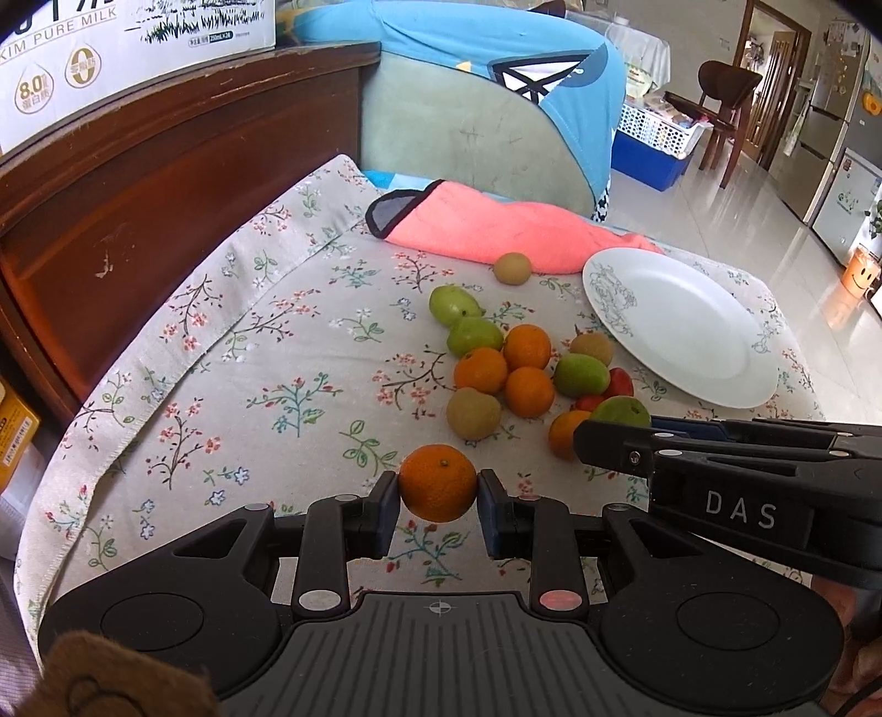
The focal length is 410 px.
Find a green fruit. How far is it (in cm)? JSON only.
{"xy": [580, 374], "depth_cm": 24.0}
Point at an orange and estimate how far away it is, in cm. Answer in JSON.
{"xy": [436, 479], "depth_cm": 13.7}
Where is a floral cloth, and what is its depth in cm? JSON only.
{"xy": [295, 367], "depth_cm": 25.2}
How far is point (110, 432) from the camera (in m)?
0.18
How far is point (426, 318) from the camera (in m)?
0.29
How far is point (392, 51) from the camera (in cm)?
37.8
